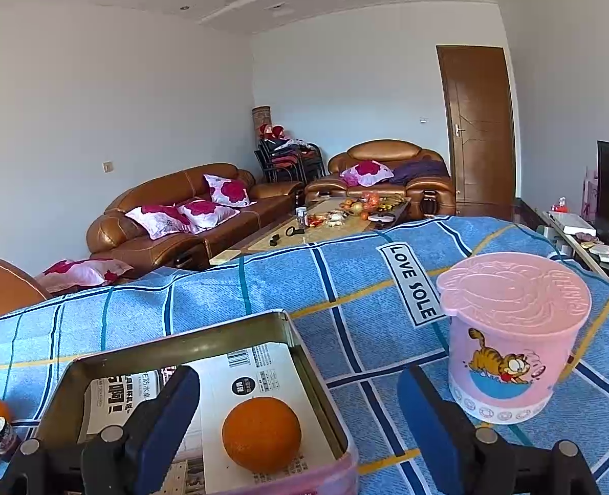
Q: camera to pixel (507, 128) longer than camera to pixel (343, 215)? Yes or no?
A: yes
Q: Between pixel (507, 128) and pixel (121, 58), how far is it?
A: 4.38m
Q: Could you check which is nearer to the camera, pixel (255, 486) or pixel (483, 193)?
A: pixel (255, 486)
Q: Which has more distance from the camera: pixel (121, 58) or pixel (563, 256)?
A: pixel (121, 58)
